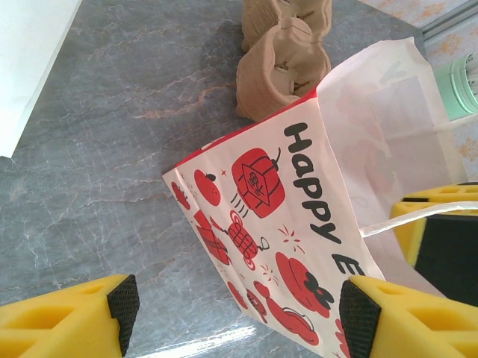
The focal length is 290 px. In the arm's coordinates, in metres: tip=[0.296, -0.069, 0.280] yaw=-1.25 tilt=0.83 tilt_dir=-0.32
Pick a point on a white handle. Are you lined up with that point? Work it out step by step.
White handle: at (370, 230)
Where the gripper would land if it went straight down: (108, 251)
Offset right in the image ≈ 0.086 m
Offset up in the image ≈ 0.018 m
Image right, in the arm's axes = (cos(yaw), sin(yaw)) = (cos(-1.25), sin(-1.25)) = (0.315, -0.949)
Image up, in the arm's axes = (-sin(yaw), cos(yaw)) = (0.949, 0.315)
Move = offset right × image right + offset up × image up = 0.086 × (0.315, -0.949) + 0.018 × (0.949, 0.315) = (0.044, -0.076) m
New position = tip + move = (0.296, -0.069) + (0.044, -0.076) = (0.340, -0.145) m
Length of the move = √(0.044² + (-0.076)²) = 0.088 m
Lined up (within 0.02 m)? 0.088 ≥ 0.02, so no
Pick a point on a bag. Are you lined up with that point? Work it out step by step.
Bag: at (264, 194)
Where the gripper would land if it went straight down: (108, 251)
Offset right in the image ≈ 0.067 m
Offset up in the image ≈ 0.044 m
Image right, in the arm's axes = (cos(yaw), sin(yaw)) = (cos(-1.25), sin(-1.25)) = (0.315, -0.949)
Image up, in the arm's axes = (-sin(yaw), cos(yaw)) = (0.949, 0.315)
Move = offset right × image right + offset up × image up = 0.067 × (0.315, -0.949) + 0.044 × (0.949, 0.315) = (0.063, -0.050) m
New position = tip + move = (0.296, -0.069) + (0.063, -0.050) = (0.359, -0.119) m
Length of the move = √(0.063² + (-0.050)²) = 0.080 m
Lined up (within 0.02 m)? 0.080 ≥ 0.02, so no
